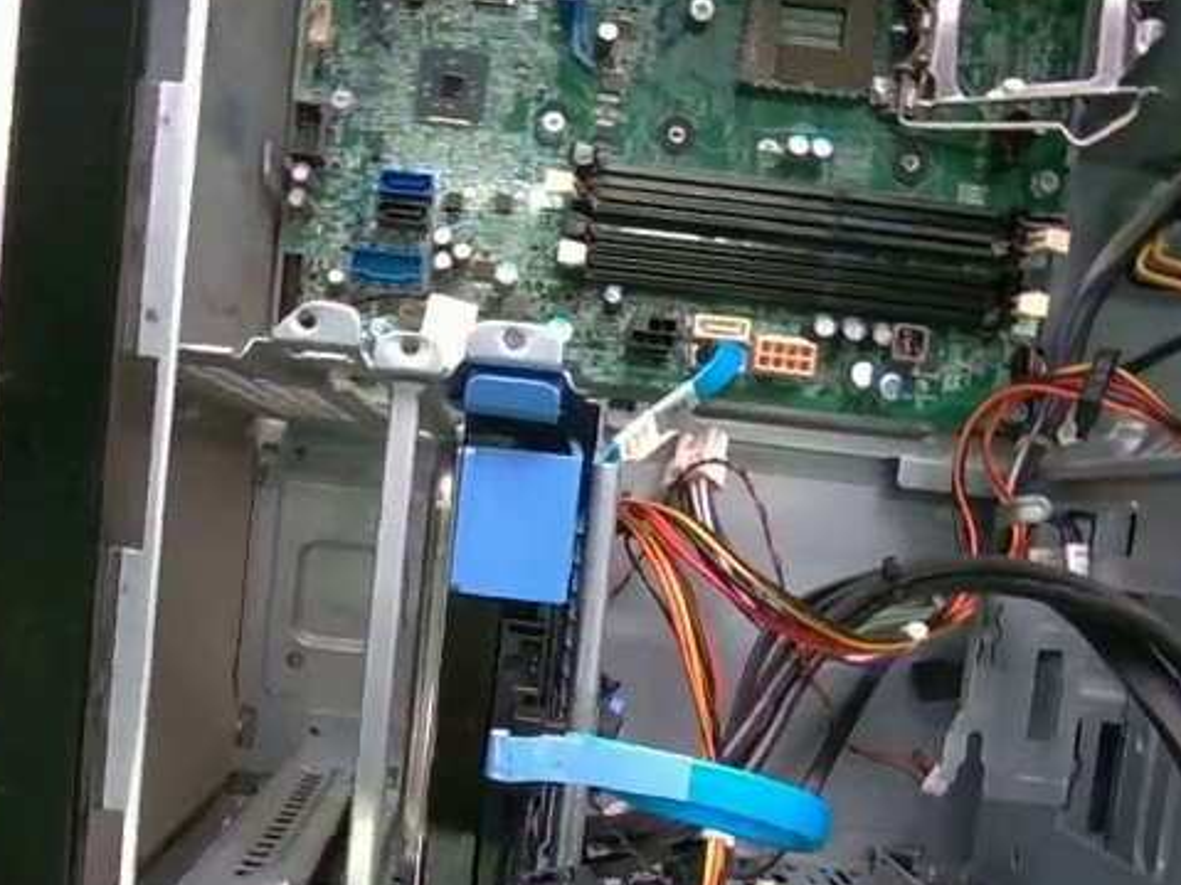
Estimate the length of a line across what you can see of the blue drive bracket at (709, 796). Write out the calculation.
Real size ≈ 6.4 cm
Edges: (490, 743), (830, 826)
Size in the image = √((830 − 490)² + (826 − 743)²) = 350 px
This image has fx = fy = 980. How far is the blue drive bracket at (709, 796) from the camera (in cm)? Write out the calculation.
Depth = focal length × real size / size in the image = 980 × 6.4 / 350 = 17.9 cm
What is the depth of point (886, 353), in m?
0.312
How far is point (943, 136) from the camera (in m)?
0.309
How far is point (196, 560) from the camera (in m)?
0.269
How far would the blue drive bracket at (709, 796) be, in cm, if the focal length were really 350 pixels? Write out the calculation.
Depth = focal length × real size / size in the image = 350 × 6.4 / 350 = 6.4 cm
